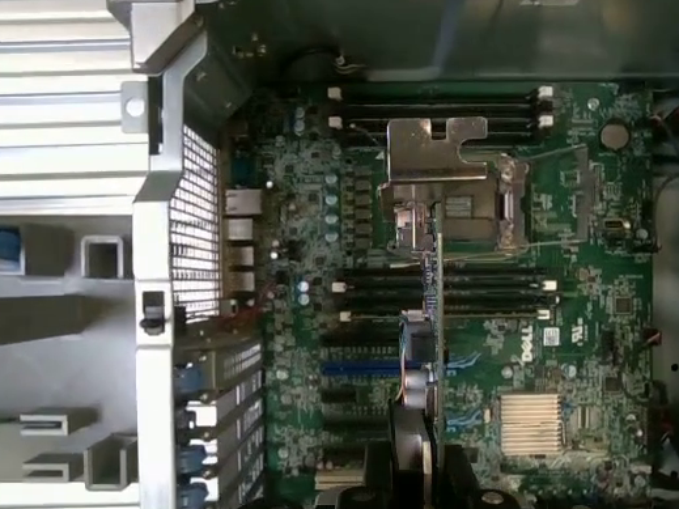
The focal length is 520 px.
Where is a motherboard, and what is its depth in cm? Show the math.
Pixel: (551, 335)
Endpoints: (233, 293), (650, 293)
Span in pixels = 650 − 233 = 417 px
Real span ≈ 29.8 cm
Distance = focal length × real span / span in pixels = 520 × 29.8 / 417 = 37.2 cm
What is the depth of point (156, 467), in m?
0.227
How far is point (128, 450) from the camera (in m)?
0.365
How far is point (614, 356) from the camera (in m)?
0.371
